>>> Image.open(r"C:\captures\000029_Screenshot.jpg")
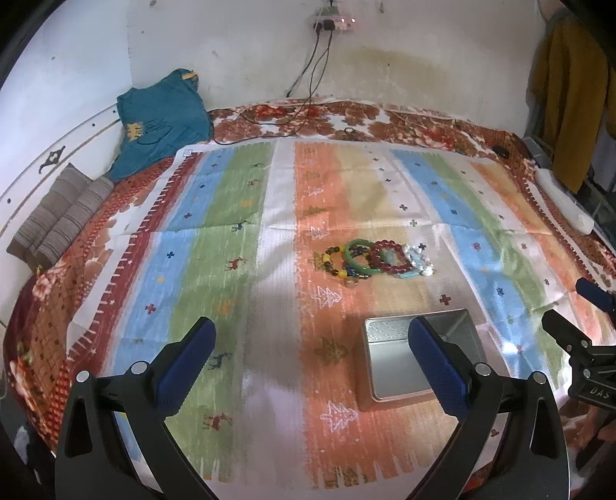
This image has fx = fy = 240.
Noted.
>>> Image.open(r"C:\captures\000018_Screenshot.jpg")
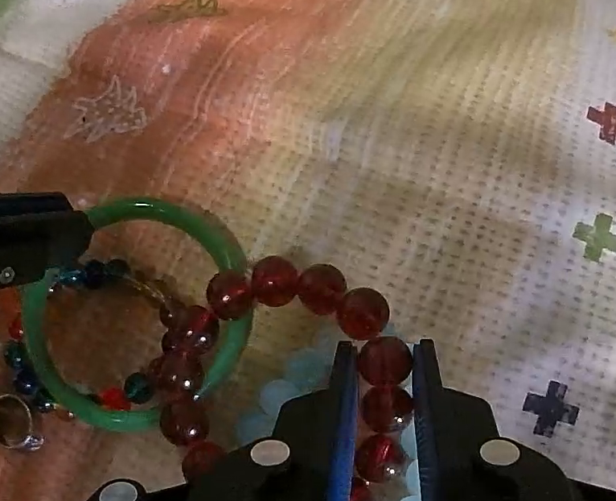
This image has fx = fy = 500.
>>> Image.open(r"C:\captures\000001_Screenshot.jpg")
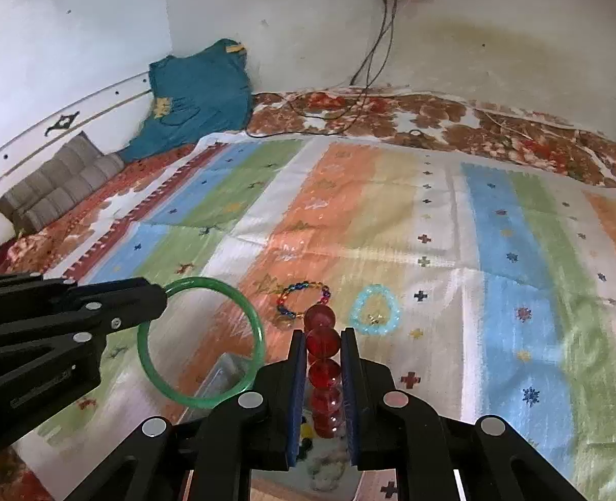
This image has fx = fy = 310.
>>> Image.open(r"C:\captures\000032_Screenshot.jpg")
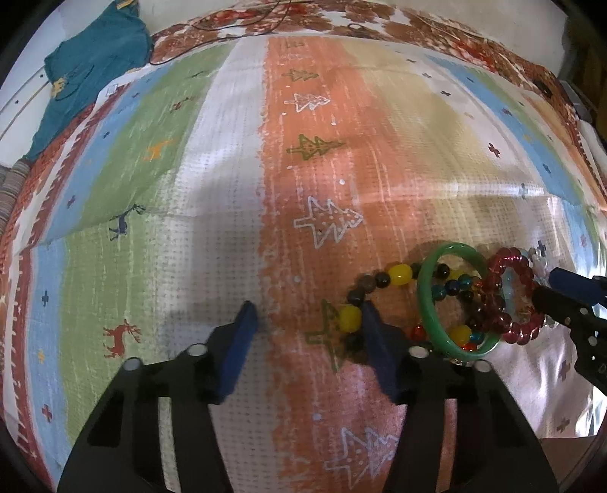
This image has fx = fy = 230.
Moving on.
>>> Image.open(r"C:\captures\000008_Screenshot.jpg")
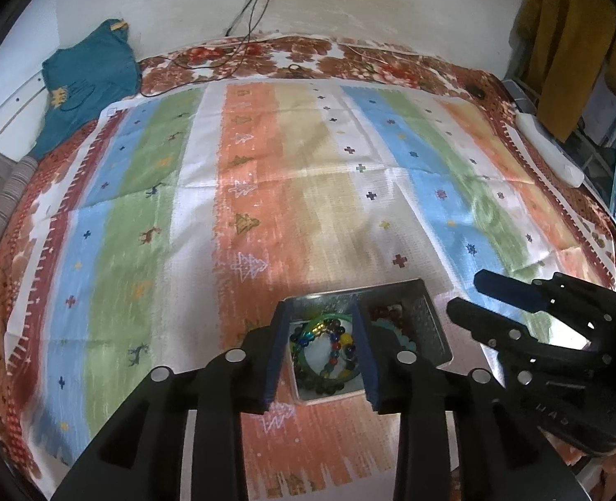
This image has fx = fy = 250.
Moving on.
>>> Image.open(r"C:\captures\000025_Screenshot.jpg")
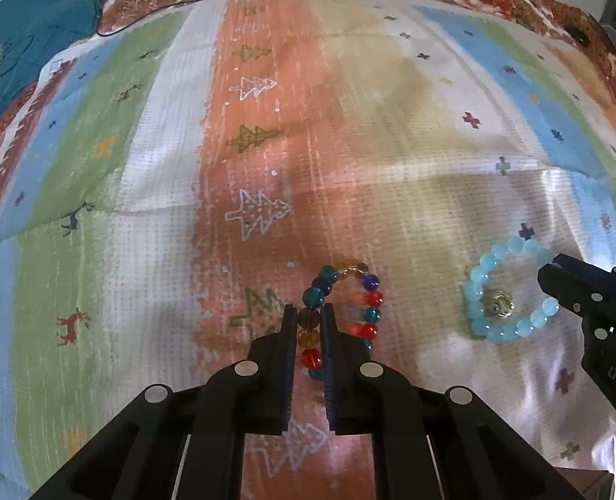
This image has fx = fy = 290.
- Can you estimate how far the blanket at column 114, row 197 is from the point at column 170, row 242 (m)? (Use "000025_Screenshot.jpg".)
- 0.069 meters
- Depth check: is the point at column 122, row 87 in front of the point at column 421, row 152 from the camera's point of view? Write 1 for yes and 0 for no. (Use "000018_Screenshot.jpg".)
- 0
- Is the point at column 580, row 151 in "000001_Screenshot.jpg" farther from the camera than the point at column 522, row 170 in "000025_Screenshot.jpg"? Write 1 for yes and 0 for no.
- 1
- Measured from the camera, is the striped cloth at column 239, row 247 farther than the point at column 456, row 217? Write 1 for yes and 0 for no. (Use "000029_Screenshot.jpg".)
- 0
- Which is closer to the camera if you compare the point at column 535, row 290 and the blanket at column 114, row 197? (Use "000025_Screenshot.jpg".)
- the point at column 535, row 290
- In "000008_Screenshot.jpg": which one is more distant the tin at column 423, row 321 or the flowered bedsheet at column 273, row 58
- the flowered bedsheet
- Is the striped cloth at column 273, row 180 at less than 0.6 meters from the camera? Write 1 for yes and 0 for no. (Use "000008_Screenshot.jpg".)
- 1
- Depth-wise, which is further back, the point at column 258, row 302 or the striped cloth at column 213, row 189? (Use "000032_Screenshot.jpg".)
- the striped cloth at column 213, row 189
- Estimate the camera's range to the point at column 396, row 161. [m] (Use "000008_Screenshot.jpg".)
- 0.426 meters
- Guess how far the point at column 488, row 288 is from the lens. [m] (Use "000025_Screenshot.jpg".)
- 0.157 meters
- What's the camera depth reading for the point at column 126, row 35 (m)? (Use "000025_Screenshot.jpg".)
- 0.312 meters
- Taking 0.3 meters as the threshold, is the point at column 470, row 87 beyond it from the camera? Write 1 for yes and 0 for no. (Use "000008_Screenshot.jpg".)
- 1
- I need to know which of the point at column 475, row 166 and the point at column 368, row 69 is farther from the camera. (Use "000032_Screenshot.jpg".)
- the point at column 368, row 69
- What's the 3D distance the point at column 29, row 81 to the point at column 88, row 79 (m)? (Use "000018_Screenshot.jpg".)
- 0.035 meters
